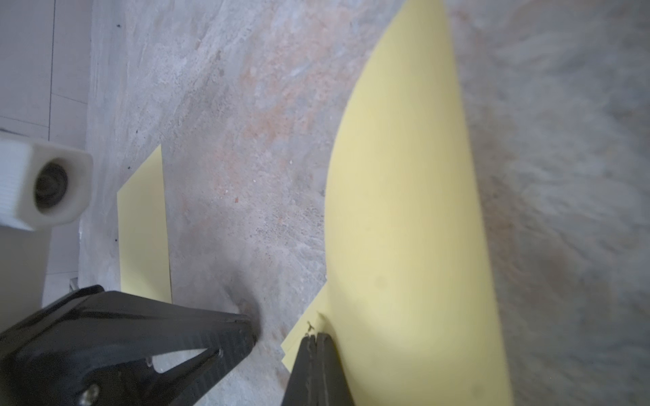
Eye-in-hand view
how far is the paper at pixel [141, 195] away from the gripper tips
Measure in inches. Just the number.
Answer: 9.9
